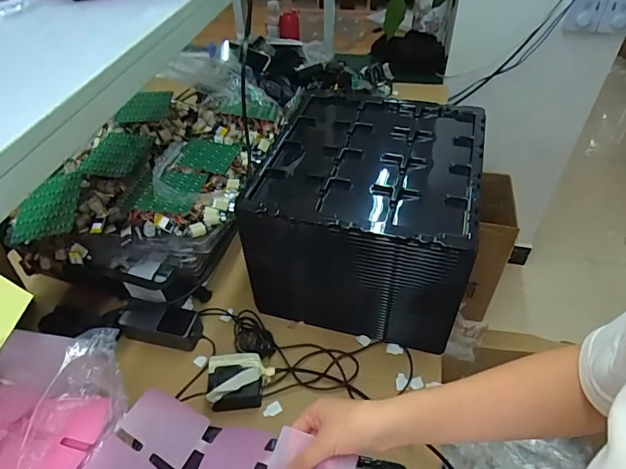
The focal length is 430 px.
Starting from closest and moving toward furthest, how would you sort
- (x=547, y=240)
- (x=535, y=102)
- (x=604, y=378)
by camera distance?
1. (x=604, y=378)
2. (x=535, y=102)
3. (x=547, y=240)

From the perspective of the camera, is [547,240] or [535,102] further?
[547,240]

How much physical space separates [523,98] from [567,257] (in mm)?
817

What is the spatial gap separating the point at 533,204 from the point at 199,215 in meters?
1.286

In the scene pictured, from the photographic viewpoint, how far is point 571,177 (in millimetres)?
1545

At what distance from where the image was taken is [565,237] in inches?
66.40

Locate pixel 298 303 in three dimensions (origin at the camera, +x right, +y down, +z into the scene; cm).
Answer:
(-2.5, 11.6, 72.5)

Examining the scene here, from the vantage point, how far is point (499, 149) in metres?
1.344

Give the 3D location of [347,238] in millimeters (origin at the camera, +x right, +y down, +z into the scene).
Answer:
(46, 6, 591)

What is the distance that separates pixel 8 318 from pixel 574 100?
141.7cm

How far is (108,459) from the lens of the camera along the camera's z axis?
18.51 inches

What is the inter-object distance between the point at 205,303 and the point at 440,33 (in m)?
1.138

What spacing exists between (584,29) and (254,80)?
0.834m

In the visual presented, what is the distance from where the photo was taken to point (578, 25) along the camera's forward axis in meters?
1.091

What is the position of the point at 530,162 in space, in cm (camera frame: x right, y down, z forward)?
(70.2, -23.4, 140.6)

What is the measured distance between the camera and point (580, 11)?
106.6 centimetres

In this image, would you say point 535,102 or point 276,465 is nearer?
point 276,465

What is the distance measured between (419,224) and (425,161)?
7.14 inches

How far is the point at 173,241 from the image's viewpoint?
0.699 meters

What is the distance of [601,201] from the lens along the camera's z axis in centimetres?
164.9

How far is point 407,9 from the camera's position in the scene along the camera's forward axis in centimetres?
158.0

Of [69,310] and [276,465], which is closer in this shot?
[276,465]

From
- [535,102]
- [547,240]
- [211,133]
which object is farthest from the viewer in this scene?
[547,240]
